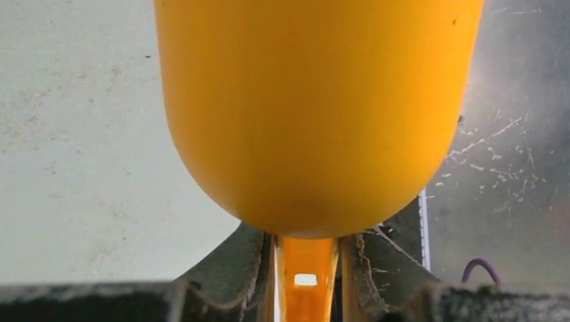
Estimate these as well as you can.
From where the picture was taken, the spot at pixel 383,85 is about seven centimetres away.
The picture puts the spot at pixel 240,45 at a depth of seven centimetres.
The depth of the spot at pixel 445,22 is seven centimetres.
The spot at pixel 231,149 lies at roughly seven centimetres from the camera.
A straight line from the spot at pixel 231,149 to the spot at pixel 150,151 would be twenty-six centimetres long.
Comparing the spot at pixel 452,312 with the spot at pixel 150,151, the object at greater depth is the spot at pixel 150,151.
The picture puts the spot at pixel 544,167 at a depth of fifty-three centimetres.
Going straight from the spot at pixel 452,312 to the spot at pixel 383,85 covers four centimetres.
